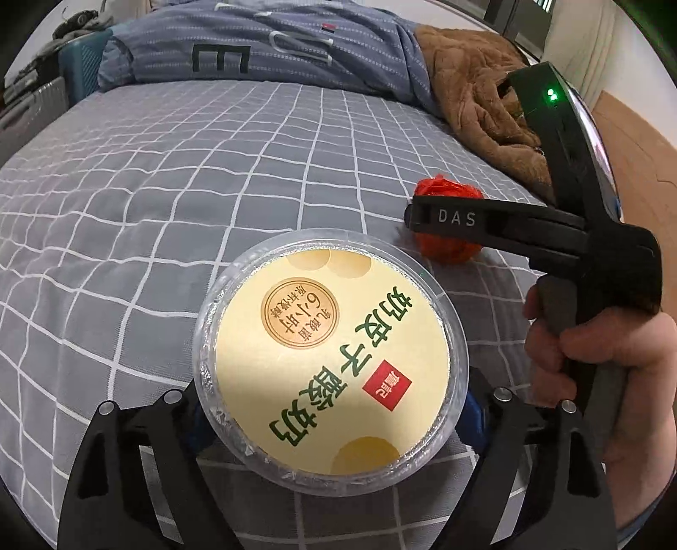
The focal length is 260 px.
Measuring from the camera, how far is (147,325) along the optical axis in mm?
111

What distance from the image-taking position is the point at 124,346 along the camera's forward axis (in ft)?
0.328

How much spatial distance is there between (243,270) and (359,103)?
546mm

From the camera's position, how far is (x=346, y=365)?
70 mm

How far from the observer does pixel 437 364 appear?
0.247 ft

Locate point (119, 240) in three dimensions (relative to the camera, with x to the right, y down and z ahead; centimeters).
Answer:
(-15.7, -2.7, 14.0)

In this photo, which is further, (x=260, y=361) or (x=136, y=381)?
(x=136, y=381)

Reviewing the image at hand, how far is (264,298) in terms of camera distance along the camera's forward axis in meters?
0.075

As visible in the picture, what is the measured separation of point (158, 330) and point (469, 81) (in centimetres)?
72.5

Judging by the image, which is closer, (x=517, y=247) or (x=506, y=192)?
(x=517, y=247)

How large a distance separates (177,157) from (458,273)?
28.3 centimetres

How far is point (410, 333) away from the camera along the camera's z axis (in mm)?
78

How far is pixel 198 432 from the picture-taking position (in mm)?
65

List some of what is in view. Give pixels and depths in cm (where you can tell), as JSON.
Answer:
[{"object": "grey checked bed sheet", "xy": [169, 191], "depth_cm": 17.5}, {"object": "round clear-lidded yoghurt cup", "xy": [330, 356]}, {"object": "ball", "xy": [449, 254], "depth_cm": 18.0}]

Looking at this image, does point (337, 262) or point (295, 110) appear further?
point (295, 110)

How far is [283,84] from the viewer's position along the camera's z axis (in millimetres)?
474

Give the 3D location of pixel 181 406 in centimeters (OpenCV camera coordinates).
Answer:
(-5.1, 4.2, 6.8)

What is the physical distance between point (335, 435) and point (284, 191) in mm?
188
